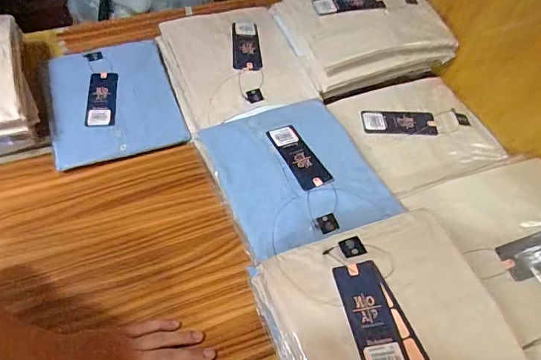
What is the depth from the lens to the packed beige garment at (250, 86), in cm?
72.8
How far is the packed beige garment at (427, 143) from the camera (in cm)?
68.0
